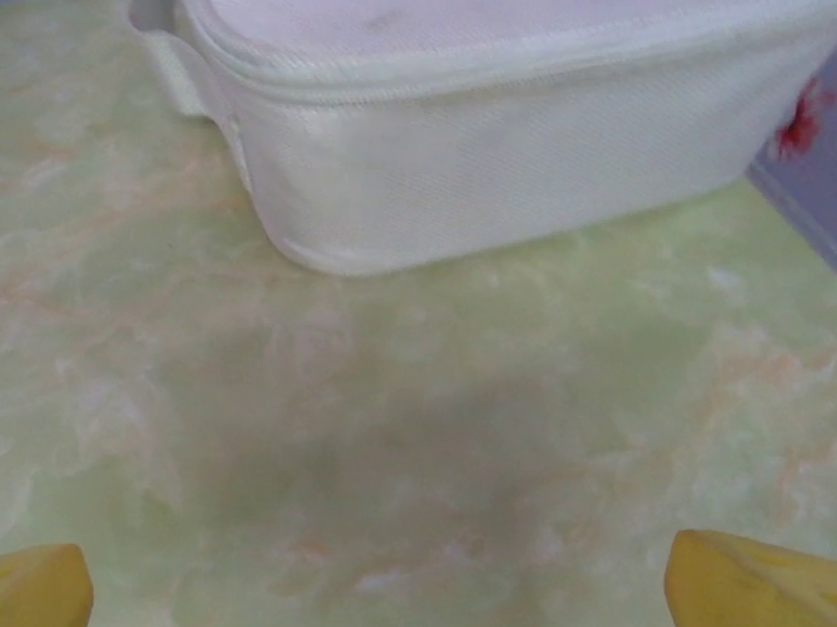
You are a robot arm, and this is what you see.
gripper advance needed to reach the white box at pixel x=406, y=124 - 4.2 inches
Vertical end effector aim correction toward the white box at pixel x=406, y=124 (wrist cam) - up
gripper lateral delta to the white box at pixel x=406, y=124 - 0.4 inches right
